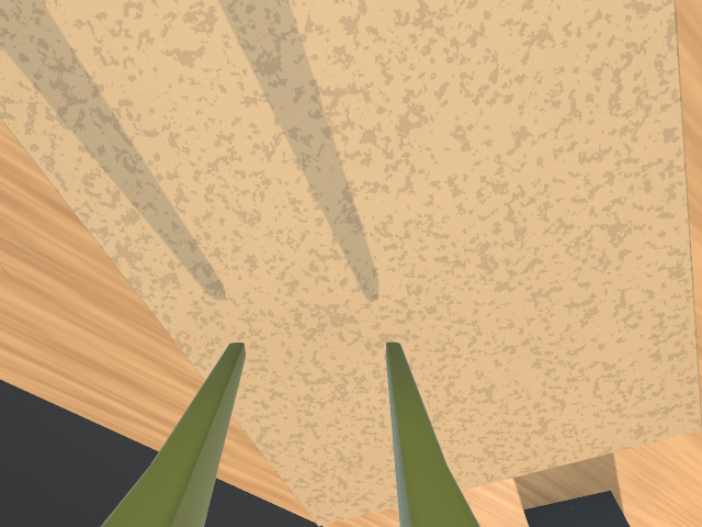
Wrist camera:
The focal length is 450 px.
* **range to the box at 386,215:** 114 millimetres
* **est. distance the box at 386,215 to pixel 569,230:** 48 millimetres
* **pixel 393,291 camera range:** 125 millimetres
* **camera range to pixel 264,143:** 105 millimetres
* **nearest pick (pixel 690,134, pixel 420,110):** pixel 420,110
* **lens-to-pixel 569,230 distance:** 116 millimetres
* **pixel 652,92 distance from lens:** 100 millimetres
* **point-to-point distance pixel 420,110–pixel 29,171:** 184 millimetres
